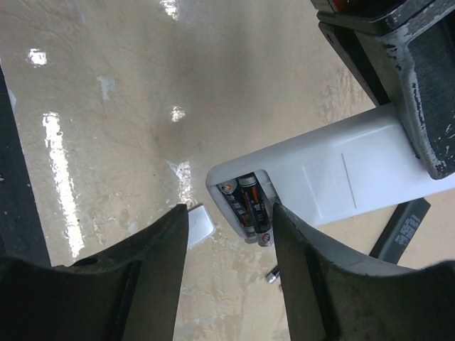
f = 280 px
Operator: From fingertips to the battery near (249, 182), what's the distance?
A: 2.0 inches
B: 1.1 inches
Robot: B
